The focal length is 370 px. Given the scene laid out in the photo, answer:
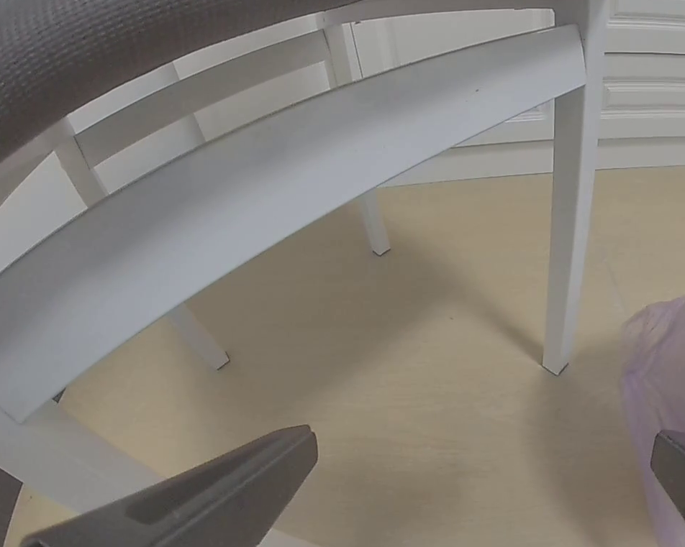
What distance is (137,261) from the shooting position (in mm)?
108

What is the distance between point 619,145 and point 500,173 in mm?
272

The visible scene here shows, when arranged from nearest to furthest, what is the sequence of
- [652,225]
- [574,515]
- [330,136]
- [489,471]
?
[330,136]
[574,515]
[489,471]
[652,225]

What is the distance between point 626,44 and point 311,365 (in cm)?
75.5

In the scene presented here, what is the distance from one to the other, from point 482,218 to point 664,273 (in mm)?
340

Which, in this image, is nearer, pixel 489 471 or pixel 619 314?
pixel 489 471

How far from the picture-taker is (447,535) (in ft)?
1.05

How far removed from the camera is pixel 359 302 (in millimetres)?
598

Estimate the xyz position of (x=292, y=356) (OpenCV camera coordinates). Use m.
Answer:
(-0.076, 0.120, 0.562)

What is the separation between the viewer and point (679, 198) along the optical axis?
511mm

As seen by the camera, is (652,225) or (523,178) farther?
(523,178)

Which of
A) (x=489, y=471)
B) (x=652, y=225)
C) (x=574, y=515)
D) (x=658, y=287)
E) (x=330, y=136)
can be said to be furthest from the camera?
(x=652, y=225)

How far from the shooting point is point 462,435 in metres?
0.39

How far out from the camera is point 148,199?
10.4 centimetres

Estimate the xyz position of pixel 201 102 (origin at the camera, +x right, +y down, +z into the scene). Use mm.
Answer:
(-173, -190, 420)

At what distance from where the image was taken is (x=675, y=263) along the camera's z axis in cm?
42.3

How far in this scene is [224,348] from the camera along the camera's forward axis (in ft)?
2.05

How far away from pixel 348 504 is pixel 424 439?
11.1 cm

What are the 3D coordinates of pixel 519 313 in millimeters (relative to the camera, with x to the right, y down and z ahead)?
(240, 58, 477)

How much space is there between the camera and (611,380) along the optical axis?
1.161 ft

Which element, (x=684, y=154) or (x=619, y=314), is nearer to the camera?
(x=619, y=314)

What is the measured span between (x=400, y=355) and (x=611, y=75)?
0.63 meters

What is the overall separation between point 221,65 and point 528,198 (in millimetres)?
574
